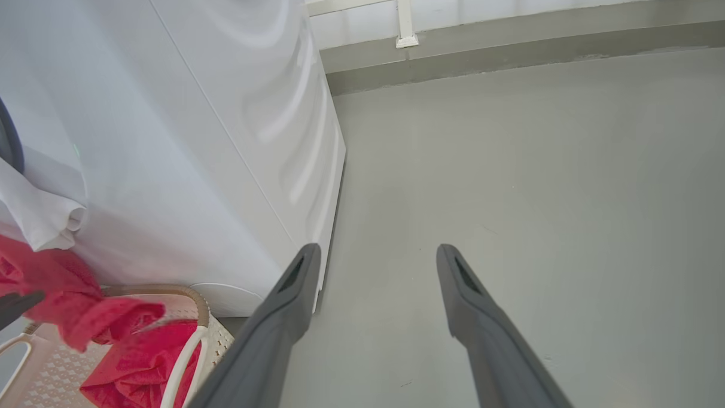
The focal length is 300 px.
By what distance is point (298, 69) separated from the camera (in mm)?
415

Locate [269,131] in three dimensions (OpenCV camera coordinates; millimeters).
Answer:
(-101, -78, 319)

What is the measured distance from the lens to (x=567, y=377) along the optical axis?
29.9 centimetres

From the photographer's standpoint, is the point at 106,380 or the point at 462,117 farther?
the point at 462,117

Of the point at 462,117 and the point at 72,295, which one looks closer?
the point at 72,295

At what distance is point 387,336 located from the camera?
0.375 m

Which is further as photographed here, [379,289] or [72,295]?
[379,289]

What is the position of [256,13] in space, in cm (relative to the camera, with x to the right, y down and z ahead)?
(-11.3, -20.2, 30.7)

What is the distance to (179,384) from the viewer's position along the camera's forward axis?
0.856ft

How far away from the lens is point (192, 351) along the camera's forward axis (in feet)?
0.929

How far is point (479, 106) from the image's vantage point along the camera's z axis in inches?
27.56

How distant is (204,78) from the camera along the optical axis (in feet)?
0.736

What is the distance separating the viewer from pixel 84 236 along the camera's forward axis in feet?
0.964

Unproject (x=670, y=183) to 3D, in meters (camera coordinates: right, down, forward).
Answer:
(0.480, -0.032, 0.431)

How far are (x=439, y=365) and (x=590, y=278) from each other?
22.5cm

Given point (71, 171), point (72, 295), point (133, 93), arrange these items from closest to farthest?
point (133, 93) < point (71, 171) < point (72, 295)

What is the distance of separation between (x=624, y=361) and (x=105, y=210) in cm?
53.4

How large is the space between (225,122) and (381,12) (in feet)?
2.684

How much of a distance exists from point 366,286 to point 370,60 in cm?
68.2

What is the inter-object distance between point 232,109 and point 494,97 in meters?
0.657

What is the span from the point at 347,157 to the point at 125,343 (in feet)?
1.608

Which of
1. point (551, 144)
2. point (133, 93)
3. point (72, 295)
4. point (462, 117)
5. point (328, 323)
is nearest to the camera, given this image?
point (133, 93)

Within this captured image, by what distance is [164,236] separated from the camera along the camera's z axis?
0.920ft
